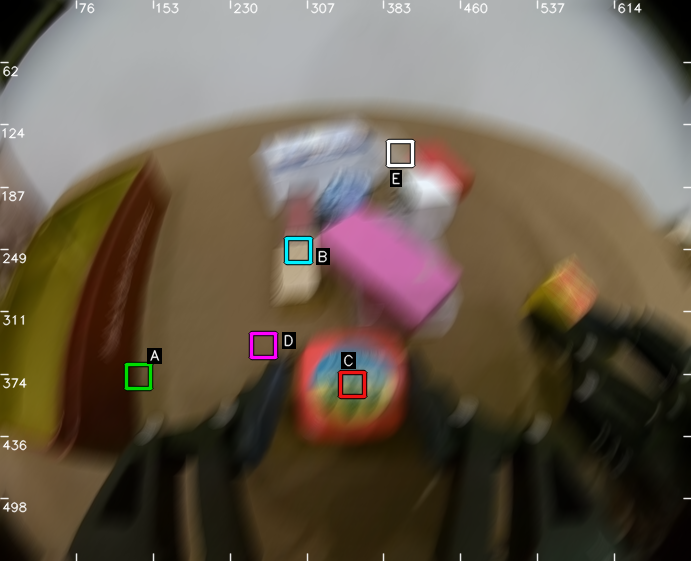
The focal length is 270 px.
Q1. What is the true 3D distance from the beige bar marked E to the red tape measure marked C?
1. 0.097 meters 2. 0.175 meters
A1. 2.

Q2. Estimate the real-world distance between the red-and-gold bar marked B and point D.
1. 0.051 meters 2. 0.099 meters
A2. 1.

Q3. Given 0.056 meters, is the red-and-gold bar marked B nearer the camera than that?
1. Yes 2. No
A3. 2.

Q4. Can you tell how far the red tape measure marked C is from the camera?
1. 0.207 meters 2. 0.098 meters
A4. 2.

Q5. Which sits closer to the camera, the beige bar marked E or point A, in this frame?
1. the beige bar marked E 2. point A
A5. 2.

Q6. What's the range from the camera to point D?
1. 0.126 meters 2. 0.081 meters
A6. 1.

